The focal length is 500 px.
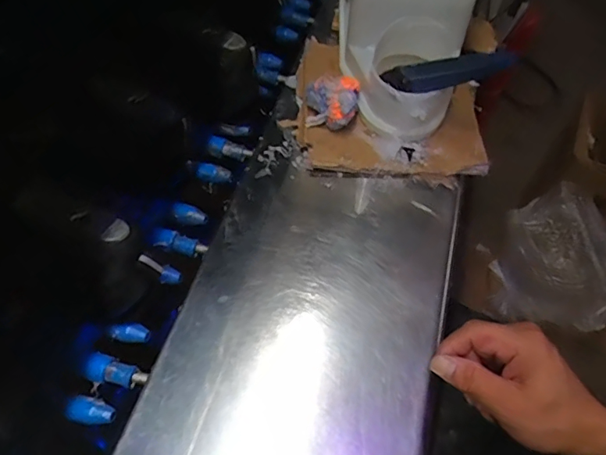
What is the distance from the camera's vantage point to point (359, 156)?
547mm

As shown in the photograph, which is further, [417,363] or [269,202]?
[269,202]

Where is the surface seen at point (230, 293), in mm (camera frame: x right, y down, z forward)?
(-66, 60, 458)

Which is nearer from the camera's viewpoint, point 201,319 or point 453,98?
point 201,319

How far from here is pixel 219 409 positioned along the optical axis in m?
0.402

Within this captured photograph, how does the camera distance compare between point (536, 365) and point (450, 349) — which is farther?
point (450, 349)

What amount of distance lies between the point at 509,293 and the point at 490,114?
1.778 feet

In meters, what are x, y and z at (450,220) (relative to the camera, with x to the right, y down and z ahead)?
(0.148, -0.007, 0.500)

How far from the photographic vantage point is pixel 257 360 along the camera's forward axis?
42.5 centimetres

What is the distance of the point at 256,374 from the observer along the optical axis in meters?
0.418

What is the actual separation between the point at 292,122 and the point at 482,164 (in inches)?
8.51

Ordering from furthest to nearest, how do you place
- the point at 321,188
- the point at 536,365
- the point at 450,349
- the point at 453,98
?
1. the point at 453,98
2. the point at 321,188
3. the point at 450,349
4. the point at 536,365

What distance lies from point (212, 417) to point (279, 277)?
13.6 centimetres

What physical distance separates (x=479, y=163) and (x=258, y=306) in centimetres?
28.0

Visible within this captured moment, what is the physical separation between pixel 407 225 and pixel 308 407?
0.667 feet

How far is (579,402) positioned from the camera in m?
0.346

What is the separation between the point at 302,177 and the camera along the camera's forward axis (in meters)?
0.537

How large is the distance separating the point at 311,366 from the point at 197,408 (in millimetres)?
98

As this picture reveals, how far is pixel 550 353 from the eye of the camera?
0.349m

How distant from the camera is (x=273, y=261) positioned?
0.483 m

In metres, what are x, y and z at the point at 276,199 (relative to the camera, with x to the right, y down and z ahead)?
(-0.027, -0.029, 0.522)

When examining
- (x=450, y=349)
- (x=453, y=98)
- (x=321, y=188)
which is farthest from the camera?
(x=453, y=98)

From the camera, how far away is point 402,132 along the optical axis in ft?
1.767
